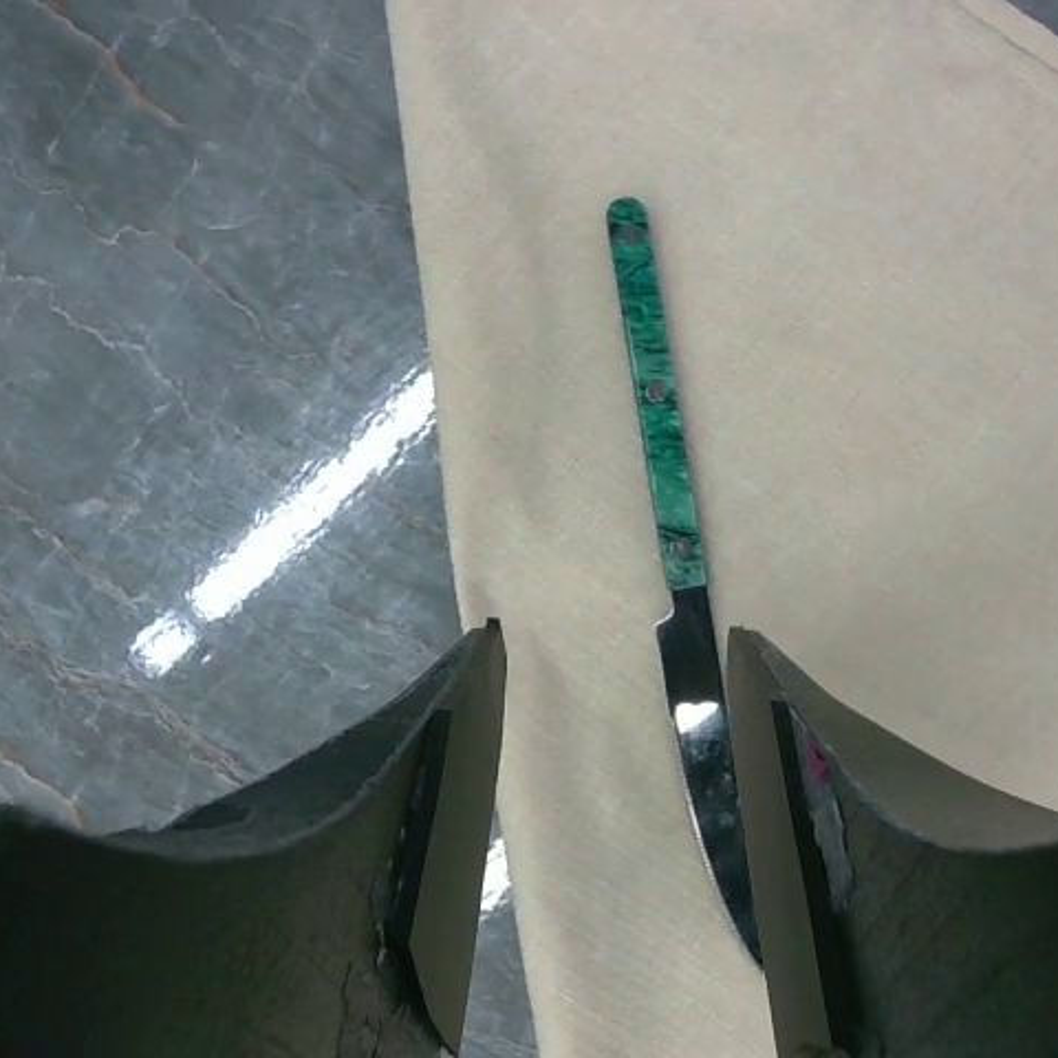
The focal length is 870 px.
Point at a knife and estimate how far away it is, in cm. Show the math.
Location: (686, 633)
Endpoints: (627, 200), (724, 905)
Apparent size = sqrt((724 - 627)^2 + (905 - 200)^2) = 712 px
True size ≈ 21.3 cm
Distance = focal length * true size / apparent size = 870 * 21.3 / 712 = 26.0 cm
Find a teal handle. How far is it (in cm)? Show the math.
Location: (627, 221)
Endpoints: (623, 198), (688, 587)
Apparent size = sqrt((688 - 623)^2 + (587 - 198)^2) = 394 px
True size ≈ 11.7 cm
Distance = focal length * true size / apparent size = 870 * 11.7 / 394 = 25.8 cm
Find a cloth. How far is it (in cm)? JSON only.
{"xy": [1006, 353], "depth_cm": 26.0}
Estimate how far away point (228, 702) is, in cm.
26.0
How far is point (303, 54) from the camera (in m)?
0.259
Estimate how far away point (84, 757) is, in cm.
26.0
